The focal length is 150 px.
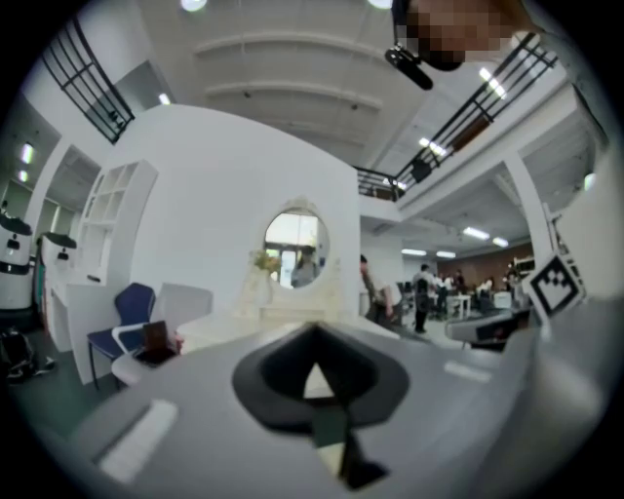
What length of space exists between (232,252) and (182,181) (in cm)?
84.5

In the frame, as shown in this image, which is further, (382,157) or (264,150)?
(382,157)

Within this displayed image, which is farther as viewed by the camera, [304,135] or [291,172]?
[304,135]

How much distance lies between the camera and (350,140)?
4384mm

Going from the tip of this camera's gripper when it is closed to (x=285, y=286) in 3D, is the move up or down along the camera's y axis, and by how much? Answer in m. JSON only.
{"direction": "down", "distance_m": 0.174}

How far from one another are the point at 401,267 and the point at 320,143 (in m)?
5.054

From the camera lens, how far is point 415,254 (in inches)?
193.74

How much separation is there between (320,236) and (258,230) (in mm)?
426

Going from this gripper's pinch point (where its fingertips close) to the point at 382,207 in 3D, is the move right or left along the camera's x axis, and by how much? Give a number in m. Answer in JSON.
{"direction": "right", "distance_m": 1.481}

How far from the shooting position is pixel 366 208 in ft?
9.085

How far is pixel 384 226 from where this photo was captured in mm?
3698

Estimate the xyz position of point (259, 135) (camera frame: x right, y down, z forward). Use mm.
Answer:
(-488, -1076, 1121)

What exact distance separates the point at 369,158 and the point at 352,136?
949mm

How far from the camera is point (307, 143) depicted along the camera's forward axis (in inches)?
46.28

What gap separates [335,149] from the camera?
4792 mm

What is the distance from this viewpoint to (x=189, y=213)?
0.919 m

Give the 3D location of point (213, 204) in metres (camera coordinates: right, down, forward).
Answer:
(-0.742, -0.352, 0.952)

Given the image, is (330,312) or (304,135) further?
(304,135)

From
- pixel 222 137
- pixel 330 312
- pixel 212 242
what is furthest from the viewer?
pixel 222 137

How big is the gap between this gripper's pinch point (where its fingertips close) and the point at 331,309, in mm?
766

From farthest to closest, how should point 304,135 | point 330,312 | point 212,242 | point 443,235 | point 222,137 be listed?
point 304,135 → point 443,235 → point 222,137 → point 212,242 → point 330,312

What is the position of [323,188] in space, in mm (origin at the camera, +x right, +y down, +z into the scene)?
(86, -487, 1089)

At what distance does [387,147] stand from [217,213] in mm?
4762

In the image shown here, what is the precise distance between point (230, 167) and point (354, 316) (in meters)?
1.493

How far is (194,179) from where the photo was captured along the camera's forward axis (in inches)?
38.10

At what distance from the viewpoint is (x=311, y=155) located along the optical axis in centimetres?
114.6

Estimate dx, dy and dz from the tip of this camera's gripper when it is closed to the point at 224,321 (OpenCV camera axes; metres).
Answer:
(-0.464, 0.314, 0.549)
